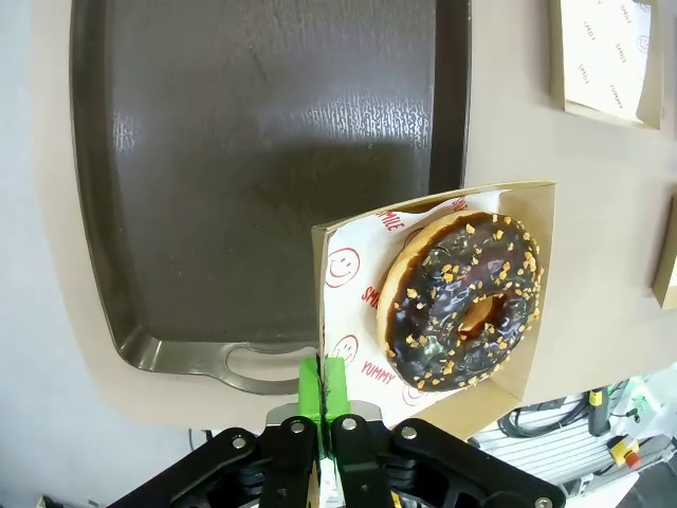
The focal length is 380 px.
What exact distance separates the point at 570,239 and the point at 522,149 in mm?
108

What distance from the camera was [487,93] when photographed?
265mm

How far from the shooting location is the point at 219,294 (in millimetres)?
310

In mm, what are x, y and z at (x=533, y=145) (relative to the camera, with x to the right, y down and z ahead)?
(170, -98, 282)

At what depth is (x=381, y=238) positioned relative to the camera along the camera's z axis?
15.4 cm

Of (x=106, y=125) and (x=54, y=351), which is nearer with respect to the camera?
(x=106, y=125)

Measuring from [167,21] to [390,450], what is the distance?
11.50 inches

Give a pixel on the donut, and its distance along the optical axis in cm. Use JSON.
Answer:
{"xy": [463, 303], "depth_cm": 16.1}

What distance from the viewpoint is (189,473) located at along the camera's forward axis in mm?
82

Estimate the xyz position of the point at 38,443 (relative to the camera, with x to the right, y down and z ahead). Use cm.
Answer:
(-123.0, 76.5, 114.2)

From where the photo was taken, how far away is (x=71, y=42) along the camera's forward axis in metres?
0.201

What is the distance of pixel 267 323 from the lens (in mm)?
324

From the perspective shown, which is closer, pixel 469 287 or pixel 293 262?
pixel 469 287

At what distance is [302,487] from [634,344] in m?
0.521

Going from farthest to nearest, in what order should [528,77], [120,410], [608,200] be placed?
[120,410]
[608,200]
[528,77]

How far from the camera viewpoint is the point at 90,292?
30.1cm

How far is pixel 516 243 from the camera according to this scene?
0.538 ft

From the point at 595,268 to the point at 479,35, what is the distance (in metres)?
0.258
